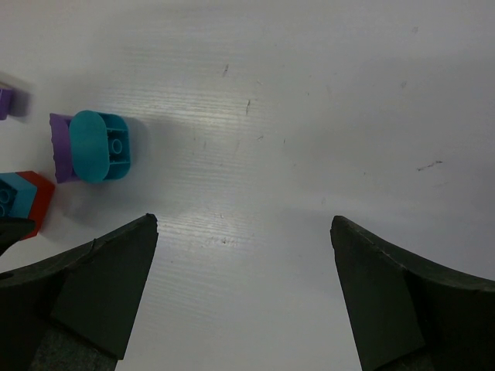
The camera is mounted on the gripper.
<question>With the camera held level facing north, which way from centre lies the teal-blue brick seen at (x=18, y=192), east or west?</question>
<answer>west</answer>
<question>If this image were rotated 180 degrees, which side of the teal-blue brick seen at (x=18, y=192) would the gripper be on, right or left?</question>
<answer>left</answer>
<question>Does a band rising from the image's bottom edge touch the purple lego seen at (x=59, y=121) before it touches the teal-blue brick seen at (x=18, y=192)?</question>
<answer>no</answer>
